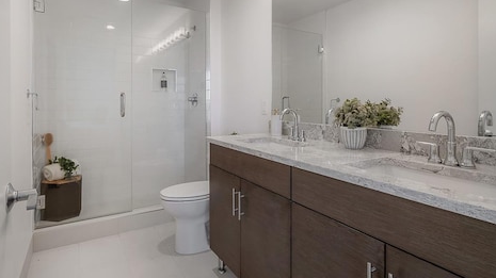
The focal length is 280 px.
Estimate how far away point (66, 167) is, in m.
2.629
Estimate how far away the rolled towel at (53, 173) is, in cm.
251.0
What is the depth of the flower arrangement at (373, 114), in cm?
152.7
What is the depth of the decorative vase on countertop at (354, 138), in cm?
153.8
